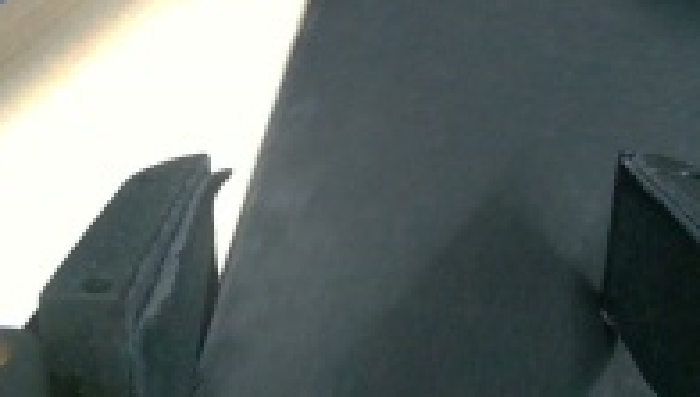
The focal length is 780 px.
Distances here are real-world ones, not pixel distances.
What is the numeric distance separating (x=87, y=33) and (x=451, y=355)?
9.8cm

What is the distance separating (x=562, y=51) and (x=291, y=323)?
0.208 ft

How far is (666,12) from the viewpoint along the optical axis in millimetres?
135

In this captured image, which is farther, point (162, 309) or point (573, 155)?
point (573, 155)

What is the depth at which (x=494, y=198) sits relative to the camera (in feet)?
0.344

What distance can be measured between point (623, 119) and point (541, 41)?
1.8 cm

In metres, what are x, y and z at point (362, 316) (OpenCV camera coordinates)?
(0.001, 0.014, 0.094)

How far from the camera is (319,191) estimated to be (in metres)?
0.101

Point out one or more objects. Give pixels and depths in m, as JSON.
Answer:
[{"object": "cover", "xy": [583, 91], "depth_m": 0.119}]

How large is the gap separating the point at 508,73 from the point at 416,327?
0.044m

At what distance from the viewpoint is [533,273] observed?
0.333 feet

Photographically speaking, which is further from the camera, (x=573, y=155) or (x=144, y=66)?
(x=144, y=66)

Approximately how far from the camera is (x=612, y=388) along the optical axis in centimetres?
9.7

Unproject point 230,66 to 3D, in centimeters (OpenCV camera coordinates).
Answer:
(-2.4, -2.7, 15.5)

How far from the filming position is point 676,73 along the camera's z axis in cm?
12.7

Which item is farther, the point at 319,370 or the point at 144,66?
the point at 144,66

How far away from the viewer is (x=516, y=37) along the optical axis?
122 mm

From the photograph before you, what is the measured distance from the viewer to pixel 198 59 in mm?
154
